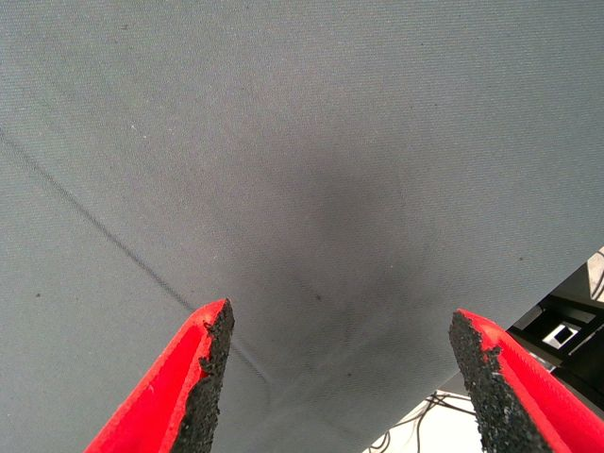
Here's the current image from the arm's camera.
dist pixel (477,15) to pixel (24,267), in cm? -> ~23.1 centimetres
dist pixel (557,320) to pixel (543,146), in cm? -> ~63.1 centimetres
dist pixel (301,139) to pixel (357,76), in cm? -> ~3.7 centimetres
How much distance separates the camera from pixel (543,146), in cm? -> ~17.5 centimetres
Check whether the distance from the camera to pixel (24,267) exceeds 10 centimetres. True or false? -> true
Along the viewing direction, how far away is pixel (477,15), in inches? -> ~6.4 inches
